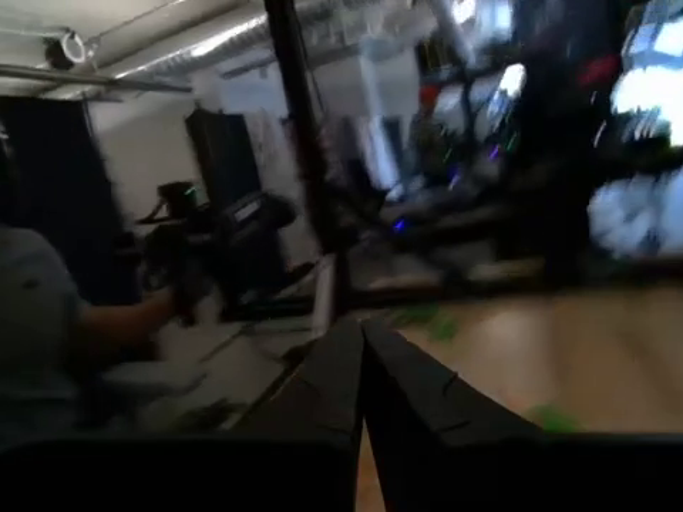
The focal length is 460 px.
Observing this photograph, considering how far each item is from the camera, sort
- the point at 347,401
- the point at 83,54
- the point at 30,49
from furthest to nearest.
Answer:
the point at 83,54 → the point at 30,49 → the point at 347,401

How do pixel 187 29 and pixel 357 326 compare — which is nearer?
pixel 357 326

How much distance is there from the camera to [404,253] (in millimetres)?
798

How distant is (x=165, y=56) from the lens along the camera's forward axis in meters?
3.995

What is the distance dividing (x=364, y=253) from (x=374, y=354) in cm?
76.2

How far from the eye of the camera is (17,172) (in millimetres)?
1903

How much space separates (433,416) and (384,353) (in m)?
0.024

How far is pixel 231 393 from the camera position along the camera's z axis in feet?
1.946

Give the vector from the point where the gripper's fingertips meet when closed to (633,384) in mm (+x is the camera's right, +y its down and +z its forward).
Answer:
(268, 102, 332)

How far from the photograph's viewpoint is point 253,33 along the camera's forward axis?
4155 millimetres

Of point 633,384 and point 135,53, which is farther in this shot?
point 135,53

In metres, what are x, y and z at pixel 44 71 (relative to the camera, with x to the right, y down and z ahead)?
(-2.364, -1.468, 3.548)

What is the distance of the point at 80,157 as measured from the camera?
222.6cm

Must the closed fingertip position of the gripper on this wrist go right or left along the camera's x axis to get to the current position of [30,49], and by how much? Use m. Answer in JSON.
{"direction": "left", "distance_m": 2.425}

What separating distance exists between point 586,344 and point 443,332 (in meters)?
0.183

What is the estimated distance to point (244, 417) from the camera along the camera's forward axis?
53.3cm

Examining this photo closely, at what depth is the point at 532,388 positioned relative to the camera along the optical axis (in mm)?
470

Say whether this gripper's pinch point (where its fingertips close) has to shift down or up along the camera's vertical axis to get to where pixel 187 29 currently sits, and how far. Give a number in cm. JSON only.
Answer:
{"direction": "up", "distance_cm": 199.4}

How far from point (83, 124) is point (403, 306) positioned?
7.296 feet

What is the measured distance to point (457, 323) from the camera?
675 millimetres

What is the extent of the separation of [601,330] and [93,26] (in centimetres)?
422.7

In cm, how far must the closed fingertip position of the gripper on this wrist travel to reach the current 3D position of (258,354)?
63.4

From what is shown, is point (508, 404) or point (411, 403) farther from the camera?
point (508, 404)

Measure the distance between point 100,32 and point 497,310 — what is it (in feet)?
13.546

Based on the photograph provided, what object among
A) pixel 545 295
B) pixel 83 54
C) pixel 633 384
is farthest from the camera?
pixel 83 54

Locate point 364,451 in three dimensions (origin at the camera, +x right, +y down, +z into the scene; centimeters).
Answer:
(2.1, 18.0, 42.6)

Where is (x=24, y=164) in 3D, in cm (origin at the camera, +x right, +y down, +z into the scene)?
(-138.6, -40.2, 194.6)
